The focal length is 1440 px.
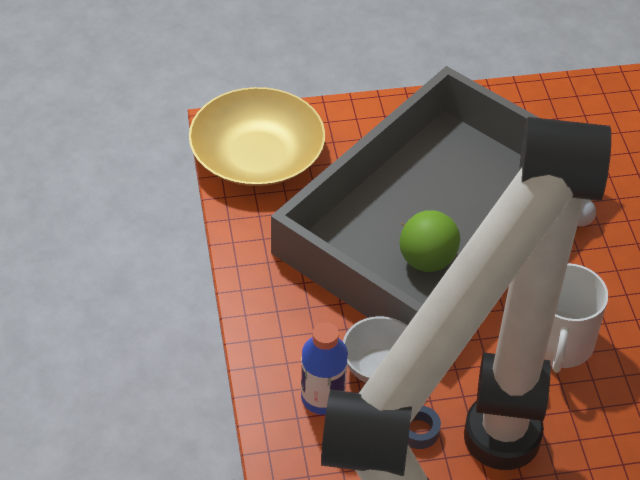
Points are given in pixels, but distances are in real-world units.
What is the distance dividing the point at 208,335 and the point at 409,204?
882 mm

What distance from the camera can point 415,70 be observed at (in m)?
3.25

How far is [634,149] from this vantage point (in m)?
2.05

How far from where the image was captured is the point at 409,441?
1712 mm

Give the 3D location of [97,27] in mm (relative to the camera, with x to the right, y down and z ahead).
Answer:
(-515, -492, 3326)

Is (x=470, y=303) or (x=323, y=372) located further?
(x=323, y=372)

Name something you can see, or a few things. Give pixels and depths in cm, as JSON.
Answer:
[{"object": "bowl", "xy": [257, 136], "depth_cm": 204.9}, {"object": "mug", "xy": [576, 304], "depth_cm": 183.4}]

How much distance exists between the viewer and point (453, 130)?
6.782 ft

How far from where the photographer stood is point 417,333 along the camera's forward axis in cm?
130.5

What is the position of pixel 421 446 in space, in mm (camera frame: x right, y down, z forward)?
(121, 246, 1714)

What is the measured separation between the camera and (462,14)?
3.38 m

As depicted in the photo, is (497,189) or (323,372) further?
(497,189)

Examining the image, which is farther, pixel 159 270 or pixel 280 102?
pixel 159 270

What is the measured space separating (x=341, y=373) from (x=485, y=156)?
0.48 m

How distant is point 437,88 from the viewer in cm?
203.4

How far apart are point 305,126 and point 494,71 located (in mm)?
1302

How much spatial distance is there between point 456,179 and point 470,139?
0.08 meters

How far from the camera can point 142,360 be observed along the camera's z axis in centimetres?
271.2
